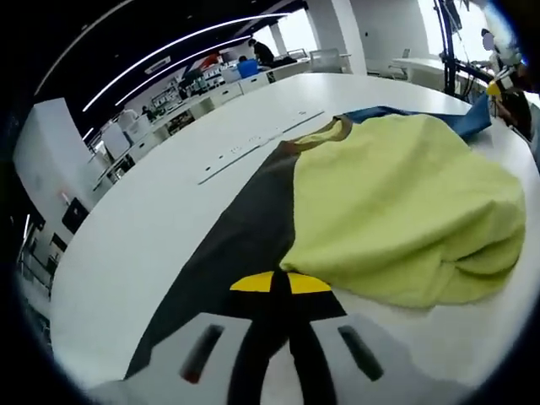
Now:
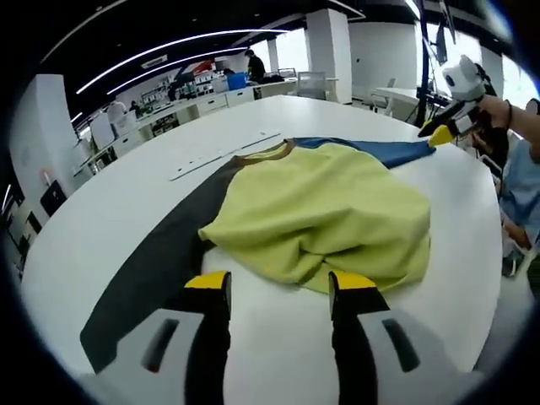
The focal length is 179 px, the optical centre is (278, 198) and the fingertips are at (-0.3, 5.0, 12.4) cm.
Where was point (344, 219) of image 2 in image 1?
[486, 215]
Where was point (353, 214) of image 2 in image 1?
[495, 208]
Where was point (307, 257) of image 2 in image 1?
[444, 268]
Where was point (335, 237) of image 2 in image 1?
[475, 237]
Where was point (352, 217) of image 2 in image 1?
[493, 211]
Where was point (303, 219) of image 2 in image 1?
[450, 222]
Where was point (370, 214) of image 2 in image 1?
[504, 204]
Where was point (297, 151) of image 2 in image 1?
[358, 128]
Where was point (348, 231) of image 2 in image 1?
[488, 228]
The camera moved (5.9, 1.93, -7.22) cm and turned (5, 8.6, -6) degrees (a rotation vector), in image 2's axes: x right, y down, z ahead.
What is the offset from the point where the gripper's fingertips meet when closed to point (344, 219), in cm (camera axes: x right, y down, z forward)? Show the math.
In image 1: (486, 215)
Lens distortion: too large to triangulate
Depth ≈ 14.3 cm
Right of the camera ≈ 5.6 cm
Down from the camera ≈ 1.8 cm
Offset = (right, down, depth) − fingertips = (5.6, 1.8, 14.3) − (-0.3, 5.0, 12.4) = (5.9, -3.2, 1.9) cm
Is that point where the fingertips would close? no
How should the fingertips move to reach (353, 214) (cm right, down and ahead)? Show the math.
In image 1: (495, 208)
Lens distortion: too large to triangulate
Depth ≈ 13.9 cm
Right of the camera ≈ 6.3 cm
Down from the camera ≈ 1.4 cm
Offset = (right, down, depth) − fingertips = (6.3, 1.4, 13.9) − (-0.3, 5.0, 12.4) = (6.6, -3.6, 1.5) cm
Is that point where the fingertips would close? no
